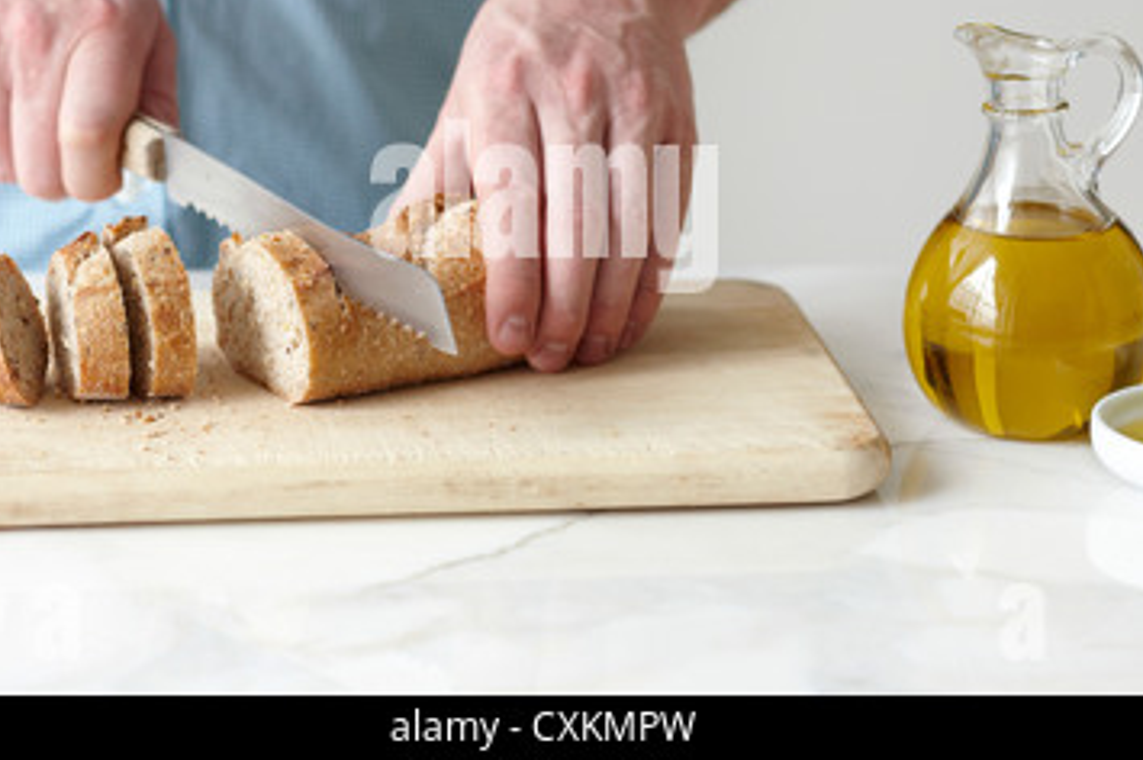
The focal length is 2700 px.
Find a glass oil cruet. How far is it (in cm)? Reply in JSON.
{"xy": [1035, 256], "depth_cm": 106.1}
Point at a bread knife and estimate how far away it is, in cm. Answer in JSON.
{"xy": [284, 217], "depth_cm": 114.5}
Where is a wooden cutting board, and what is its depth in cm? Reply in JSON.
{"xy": [387, 449], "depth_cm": 106.0}
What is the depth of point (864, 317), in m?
1.28
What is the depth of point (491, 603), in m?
0.98
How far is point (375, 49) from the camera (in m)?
1.44
